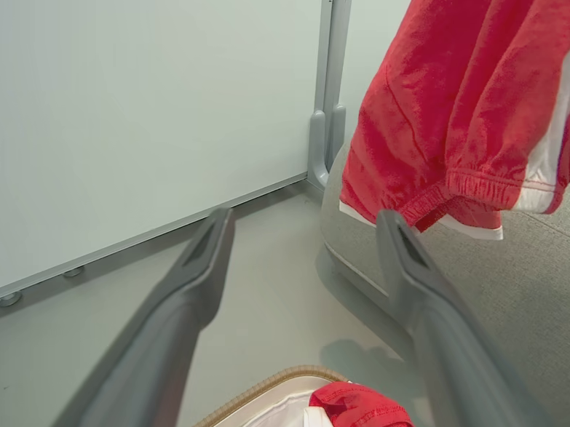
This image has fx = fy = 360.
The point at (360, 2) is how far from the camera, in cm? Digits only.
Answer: 71.2
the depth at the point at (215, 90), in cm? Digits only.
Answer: 62.0
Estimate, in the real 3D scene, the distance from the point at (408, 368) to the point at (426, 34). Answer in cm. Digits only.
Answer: 52.0
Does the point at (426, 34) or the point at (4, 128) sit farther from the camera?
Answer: point at (4, 128)
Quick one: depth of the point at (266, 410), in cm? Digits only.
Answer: 40.8
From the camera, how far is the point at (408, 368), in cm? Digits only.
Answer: 56.5
